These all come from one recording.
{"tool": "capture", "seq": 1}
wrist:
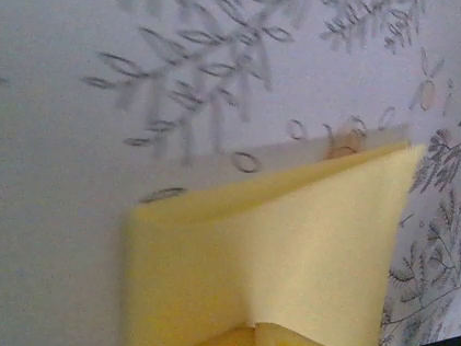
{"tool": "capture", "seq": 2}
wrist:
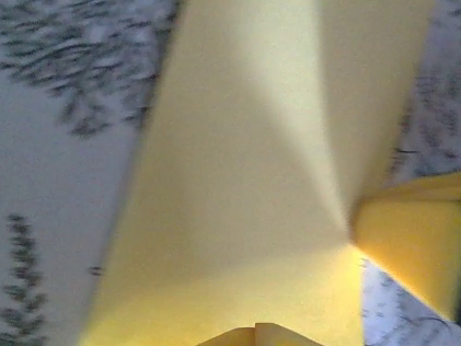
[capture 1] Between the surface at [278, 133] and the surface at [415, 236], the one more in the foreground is the surface at [278, 133].
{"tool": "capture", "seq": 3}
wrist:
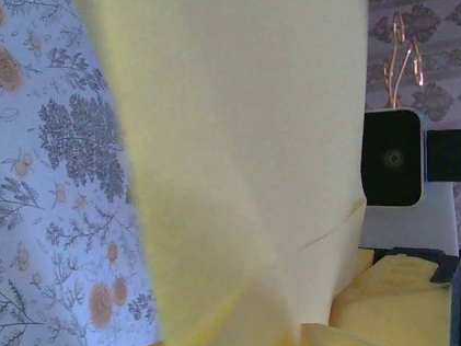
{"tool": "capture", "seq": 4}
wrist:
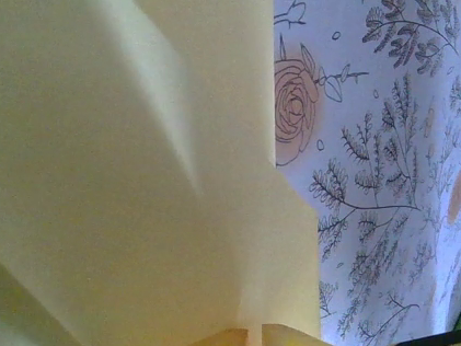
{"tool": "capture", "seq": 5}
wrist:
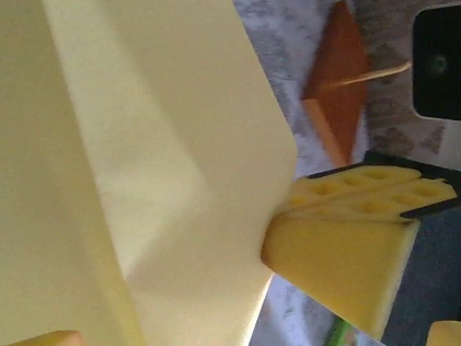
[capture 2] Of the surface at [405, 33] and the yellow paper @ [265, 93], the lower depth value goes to the yellow paper @ [265, 93].
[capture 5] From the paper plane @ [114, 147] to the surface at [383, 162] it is 12.5 centimeters.
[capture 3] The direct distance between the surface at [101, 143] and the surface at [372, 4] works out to 61.2 centimeters.
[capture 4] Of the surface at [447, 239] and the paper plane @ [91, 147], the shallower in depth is the paper plane @ [91, 147].
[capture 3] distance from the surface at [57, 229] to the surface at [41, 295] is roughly 5.4 centimeters
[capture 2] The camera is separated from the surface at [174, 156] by 8.6 centimeters.
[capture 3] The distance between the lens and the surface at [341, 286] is 11.7 centimeters.
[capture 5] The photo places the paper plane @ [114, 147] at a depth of 9.0 centimeters.
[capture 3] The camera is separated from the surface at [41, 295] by 29.4 centimeters.
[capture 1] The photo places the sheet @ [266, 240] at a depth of 9.0 centimeters.
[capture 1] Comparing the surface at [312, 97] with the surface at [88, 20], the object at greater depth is the surface at [312, 97].
